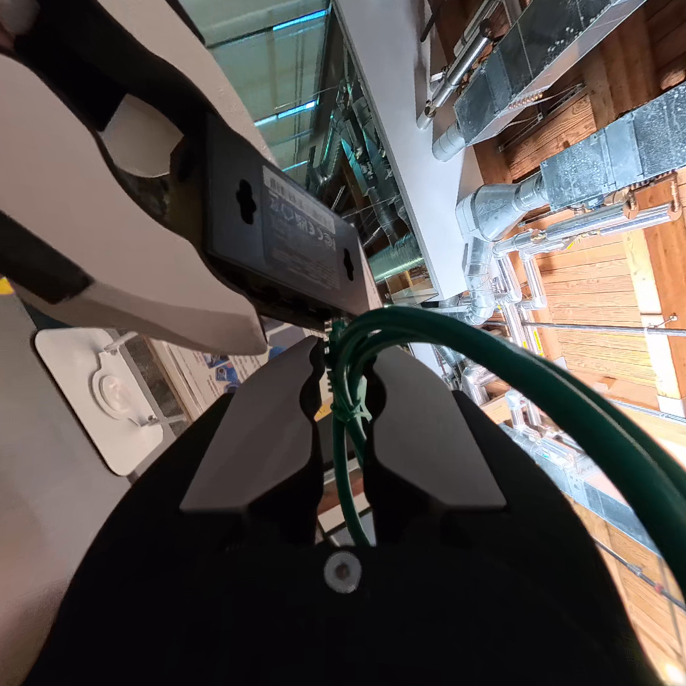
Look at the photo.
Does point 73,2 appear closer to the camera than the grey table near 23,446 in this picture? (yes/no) Yes.
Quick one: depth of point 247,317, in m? 0.096 m.
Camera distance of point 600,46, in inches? 68.6 in.
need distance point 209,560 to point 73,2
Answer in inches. 5.0 in.
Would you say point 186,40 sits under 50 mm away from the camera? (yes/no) No.
